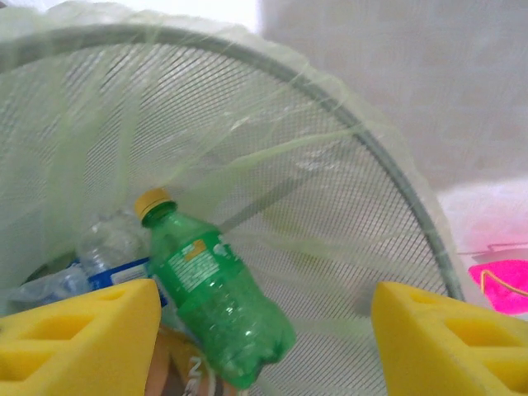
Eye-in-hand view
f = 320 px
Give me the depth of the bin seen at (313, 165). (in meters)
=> 0.224 m
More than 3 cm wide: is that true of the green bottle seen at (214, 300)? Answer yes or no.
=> yes
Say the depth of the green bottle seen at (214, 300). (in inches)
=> 8.5 in
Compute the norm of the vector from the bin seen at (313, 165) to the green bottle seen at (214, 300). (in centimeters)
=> 11.4 cm
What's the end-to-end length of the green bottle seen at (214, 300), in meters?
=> 0.157 m
